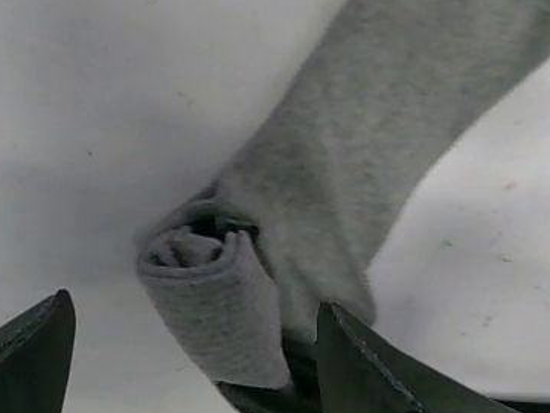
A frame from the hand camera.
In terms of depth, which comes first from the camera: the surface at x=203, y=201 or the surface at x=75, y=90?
surface at x=75, y=90
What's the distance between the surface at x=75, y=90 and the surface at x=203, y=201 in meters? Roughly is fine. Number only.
0.06
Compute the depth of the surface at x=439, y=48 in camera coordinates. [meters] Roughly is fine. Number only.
0.23
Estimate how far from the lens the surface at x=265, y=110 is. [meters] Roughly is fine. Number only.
0.21
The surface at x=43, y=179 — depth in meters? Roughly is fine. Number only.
0.18
